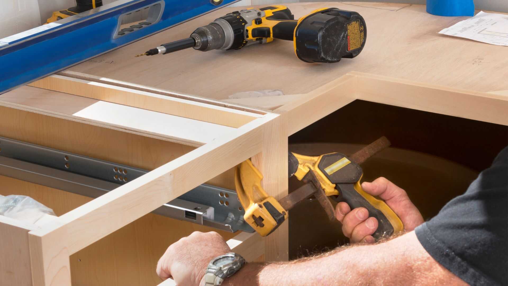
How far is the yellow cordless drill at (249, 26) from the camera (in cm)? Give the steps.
Opposite edges: (153, 48), (359, 54)
Actual span ~ 31.7 cm
Span in the image = sqrt((359 - 153)**2 + (54 - 48)**2) = 206 px
Focal length ~ 1440 px
Distance from the camera = focal length * actual span / span in the image = 1440 * 31.7 / 206 = 221.6 cm
